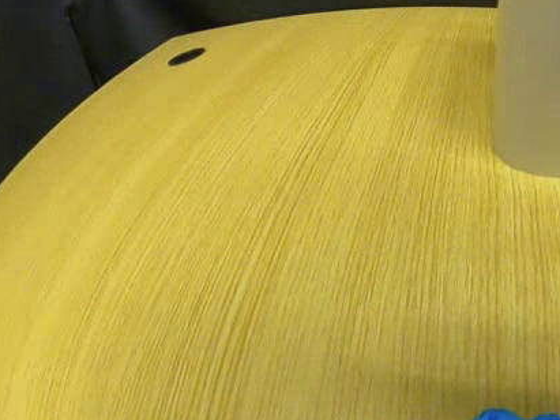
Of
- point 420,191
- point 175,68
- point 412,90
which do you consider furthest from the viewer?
point 175,68

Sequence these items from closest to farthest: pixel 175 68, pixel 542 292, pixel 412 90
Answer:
pixel 542 292 → pixel 412 90 → pixel 175 68

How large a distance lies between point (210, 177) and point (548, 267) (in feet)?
0.726

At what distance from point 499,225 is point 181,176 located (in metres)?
0.219

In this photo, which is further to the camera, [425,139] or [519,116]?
[425,139]

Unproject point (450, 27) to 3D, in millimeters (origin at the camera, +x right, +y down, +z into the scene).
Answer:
(164, -240, 435)

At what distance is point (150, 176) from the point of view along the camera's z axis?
32.8cm

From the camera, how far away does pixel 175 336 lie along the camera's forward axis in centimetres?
20.9

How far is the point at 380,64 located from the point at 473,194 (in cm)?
21.5

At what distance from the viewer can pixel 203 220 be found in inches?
10.49

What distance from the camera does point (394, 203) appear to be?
0.743 feet

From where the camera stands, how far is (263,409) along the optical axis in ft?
0.541

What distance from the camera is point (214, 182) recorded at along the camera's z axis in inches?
11.54

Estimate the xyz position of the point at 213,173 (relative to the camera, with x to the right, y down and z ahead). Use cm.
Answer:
(-4.8, -2.8, 30.2)

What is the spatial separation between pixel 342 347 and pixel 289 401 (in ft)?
0.114

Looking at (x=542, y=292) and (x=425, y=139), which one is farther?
(x=425, y=139)

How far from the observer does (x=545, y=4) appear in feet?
0.489

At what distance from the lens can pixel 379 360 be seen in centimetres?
16.2

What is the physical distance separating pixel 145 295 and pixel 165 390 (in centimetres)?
6.4

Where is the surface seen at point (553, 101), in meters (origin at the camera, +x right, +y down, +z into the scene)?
(0.127, -0.067, 0.179)

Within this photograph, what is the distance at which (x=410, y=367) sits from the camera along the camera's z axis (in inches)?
6.09

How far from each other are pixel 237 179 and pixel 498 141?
6.44 inches

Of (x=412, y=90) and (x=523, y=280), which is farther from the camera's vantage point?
(x=412, y=90)
